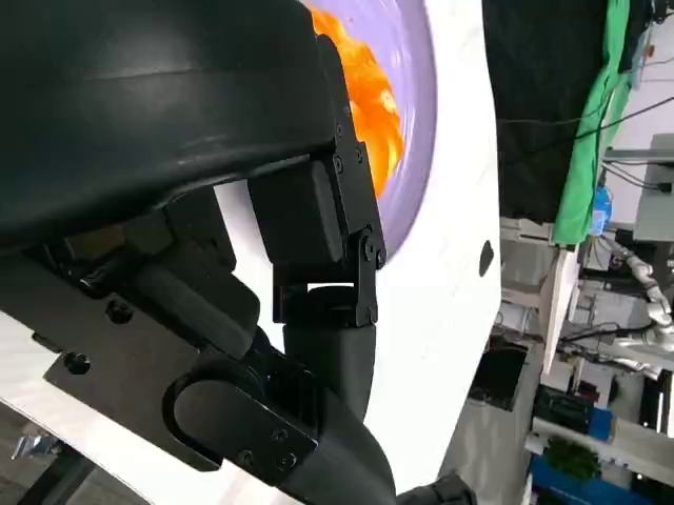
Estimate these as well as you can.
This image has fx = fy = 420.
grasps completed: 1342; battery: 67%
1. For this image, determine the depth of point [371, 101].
Approx. 21.2cm.
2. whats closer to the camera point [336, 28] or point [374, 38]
Point [336, 28].
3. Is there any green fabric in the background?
Yes, there is.
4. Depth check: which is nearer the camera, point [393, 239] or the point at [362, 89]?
The point at [362, 89].
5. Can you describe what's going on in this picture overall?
A black robotic gripper fills much of the view above a white tabletop, next to a round purple dish with something bright orange in it. Beyond the table is a cluttered room with black and green cloth, cables, a pale robot arm and some furniture. The background appears turned on its side.
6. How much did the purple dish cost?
The photo can't tell me that.
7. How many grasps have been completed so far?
So far, 1342 grasps have been completed.
